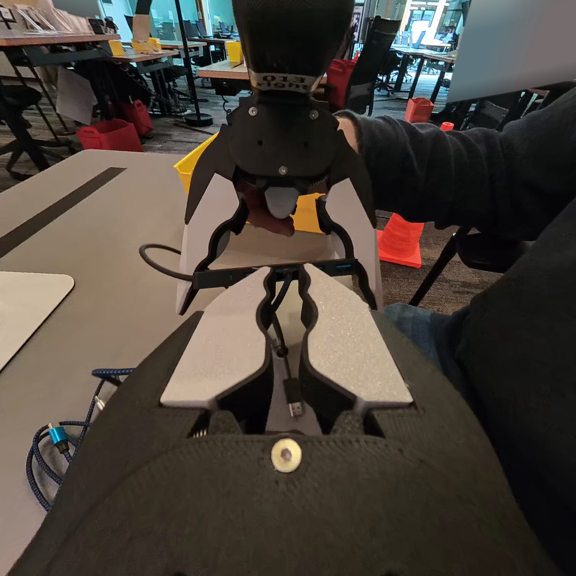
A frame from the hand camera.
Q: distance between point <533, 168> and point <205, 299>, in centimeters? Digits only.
42.0
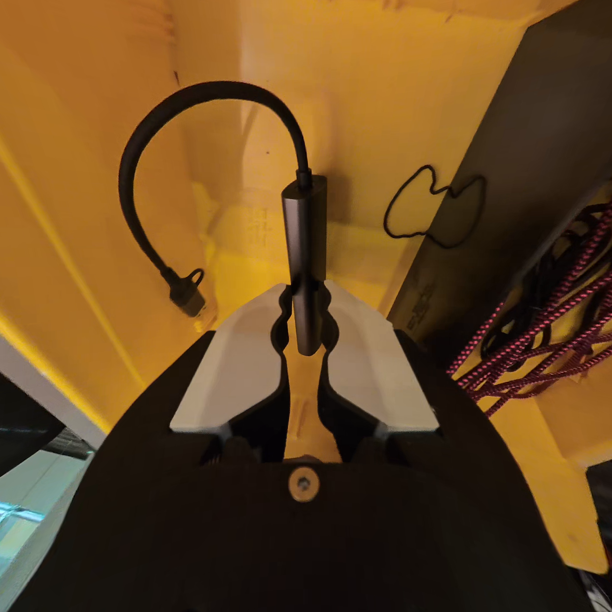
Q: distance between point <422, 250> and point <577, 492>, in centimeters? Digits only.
18.3
